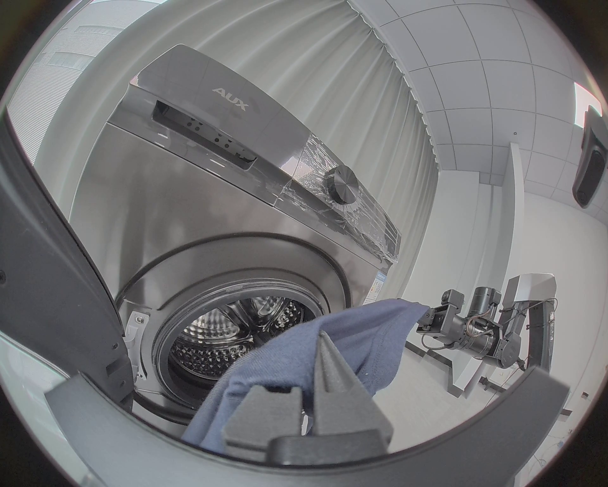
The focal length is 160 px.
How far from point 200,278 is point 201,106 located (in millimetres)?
184

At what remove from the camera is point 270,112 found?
6.24 inches

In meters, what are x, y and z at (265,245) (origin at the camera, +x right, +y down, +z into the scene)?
(-0.050, 0.003, 0.209)

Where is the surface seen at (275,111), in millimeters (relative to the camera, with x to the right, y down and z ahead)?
(-34, -158, 163)

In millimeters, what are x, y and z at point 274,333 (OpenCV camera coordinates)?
(-112, 338, 568)

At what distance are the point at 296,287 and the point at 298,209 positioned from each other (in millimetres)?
119

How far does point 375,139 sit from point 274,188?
126.2 centimetres

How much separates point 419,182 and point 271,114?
2.199 m

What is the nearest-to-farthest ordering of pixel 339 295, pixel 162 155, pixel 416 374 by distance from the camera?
pixel 162 155 < pixel 339 295 < pixel 416 374

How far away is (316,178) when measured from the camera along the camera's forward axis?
21.0cm

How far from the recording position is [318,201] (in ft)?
0.719

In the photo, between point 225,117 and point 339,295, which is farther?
point 339,295

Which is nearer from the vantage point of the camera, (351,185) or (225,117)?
(225,117)

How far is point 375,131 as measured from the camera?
3.388ft

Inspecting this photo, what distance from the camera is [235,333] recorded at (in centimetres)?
52.9

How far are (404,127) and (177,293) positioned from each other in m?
2.033

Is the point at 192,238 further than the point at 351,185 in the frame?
No

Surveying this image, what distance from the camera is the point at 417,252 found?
2146 mm

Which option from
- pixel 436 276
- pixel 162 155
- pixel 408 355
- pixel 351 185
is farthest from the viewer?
pixel 436 276

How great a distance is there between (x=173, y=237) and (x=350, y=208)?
0.808 feet

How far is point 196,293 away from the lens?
171 millimetres

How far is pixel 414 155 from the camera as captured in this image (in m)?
1.501

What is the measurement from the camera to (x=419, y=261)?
7.043 ft
